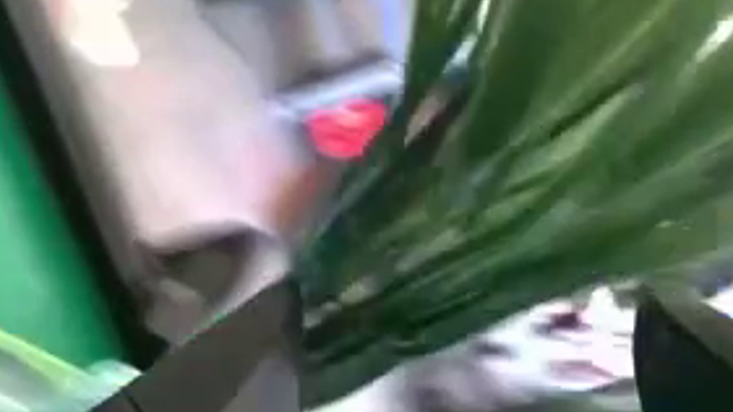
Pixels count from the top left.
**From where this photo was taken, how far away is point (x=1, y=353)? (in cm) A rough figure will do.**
about 27 cm

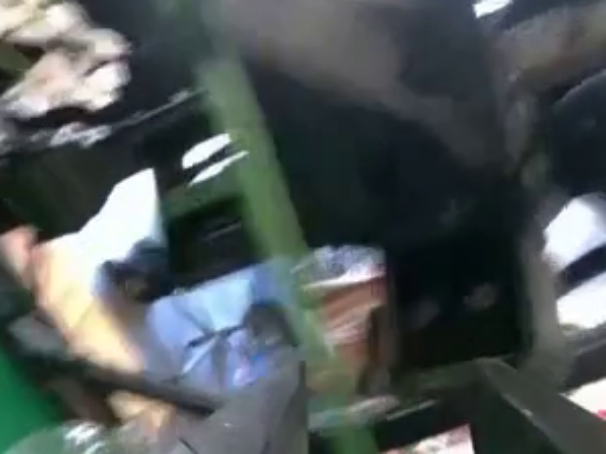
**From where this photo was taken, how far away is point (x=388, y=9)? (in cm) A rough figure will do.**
about 16 cm

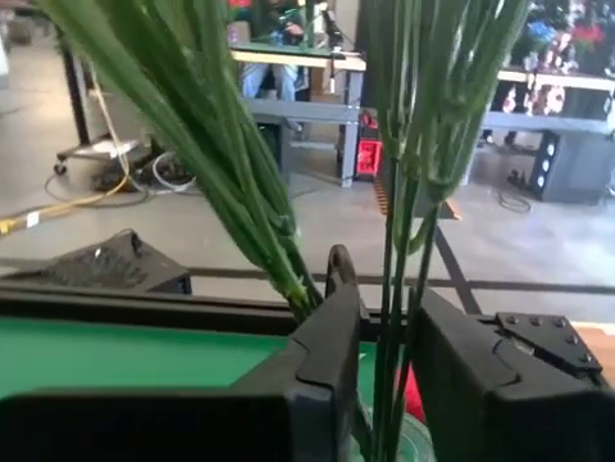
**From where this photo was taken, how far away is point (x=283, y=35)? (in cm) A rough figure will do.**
about 277 cm

